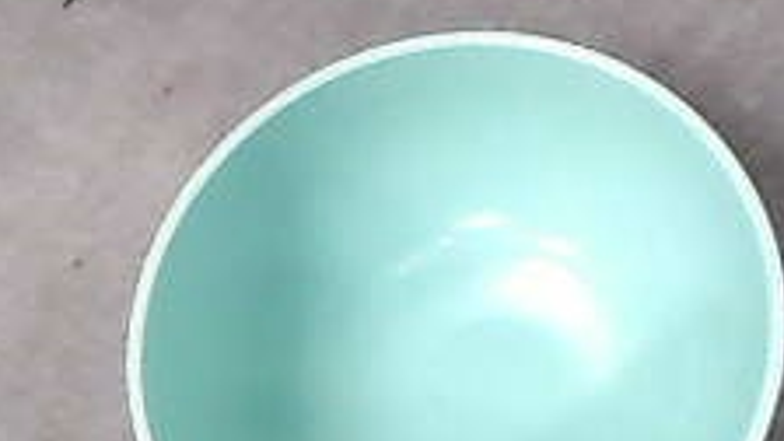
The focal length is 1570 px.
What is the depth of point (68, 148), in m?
0.40
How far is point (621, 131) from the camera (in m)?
0.30
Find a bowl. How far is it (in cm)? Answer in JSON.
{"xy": [453, 362], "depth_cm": 34.1}
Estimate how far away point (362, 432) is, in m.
0.34
